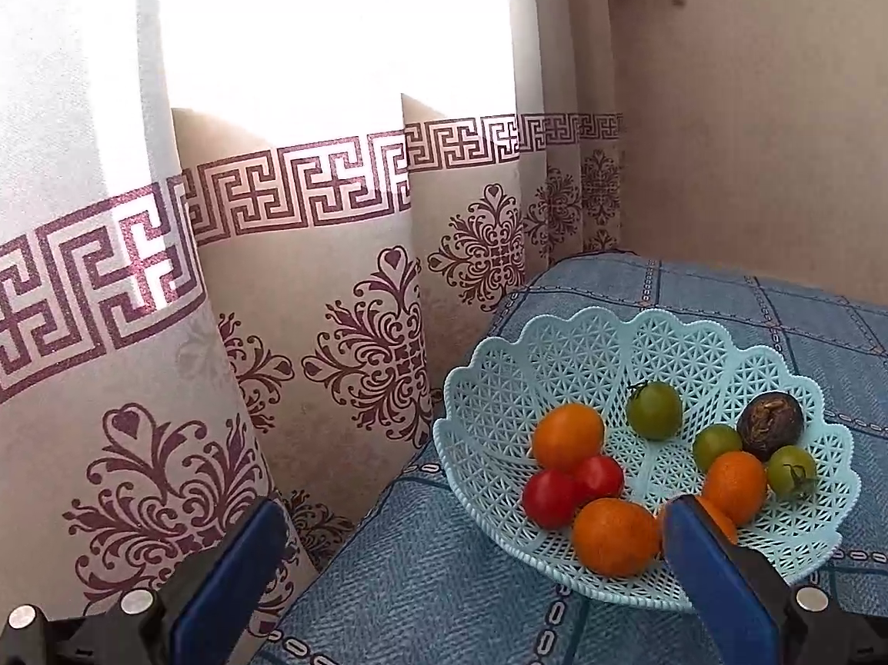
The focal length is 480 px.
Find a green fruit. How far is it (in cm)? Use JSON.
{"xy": [652, 411], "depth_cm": 26.2}
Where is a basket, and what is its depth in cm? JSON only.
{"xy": [589, 356], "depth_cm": 30.5}
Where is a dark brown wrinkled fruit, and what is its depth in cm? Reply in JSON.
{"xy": [772, 422], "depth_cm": 22.0}
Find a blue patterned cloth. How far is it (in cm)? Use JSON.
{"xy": [422, 613], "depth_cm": 18.9}
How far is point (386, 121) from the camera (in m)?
0.24
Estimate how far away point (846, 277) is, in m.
1.00
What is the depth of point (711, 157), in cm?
103.0
